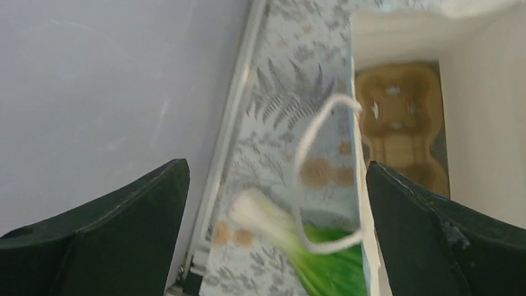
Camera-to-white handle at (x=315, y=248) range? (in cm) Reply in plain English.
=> Approximately 42.3 centimetres.
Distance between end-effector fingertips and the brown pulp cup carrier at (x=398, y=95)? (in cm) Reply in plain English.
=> Distance is 33.4 centimetres.
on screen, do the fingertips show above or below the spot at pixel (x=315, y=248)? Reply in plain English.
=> The fingertips appear above the spot at pixel (x=315, y=248) in the camera image.
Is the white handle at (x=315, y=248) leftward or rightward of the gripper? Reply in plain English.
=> Right, judging by the image.
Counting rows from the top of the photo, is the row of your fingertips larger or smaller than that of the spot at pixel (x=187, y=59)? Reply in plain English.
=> The row number is larger for the fingertips.
